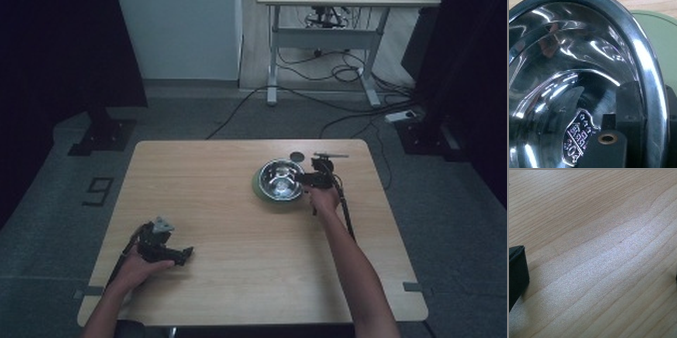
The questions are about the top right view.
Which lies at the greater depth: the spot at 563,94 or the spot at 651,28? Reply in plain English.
The spot at 651,28 is the farther one.
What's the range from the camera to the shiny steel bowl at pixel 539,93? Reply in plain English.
Roughly 5.9 inches.
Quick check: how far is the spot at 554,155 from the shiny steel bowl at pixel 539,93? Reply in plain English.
Looks like 1.6 inches.
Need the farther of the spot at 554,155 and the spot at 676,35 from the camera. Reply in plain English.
The spot at 676,35 is more distant.
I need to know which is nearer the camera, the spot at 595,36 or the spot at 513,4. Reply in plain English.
Closer: the spot at 595,36
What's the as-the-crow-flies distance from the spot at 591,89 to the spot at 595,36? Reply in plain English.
1.3 inches or so.
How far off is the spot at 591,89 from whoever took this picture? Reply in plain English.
It's roughly 5.2 inches from the lens.
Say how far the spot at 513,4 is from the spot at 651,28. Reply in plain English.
About 8.1 inches, straight-line.
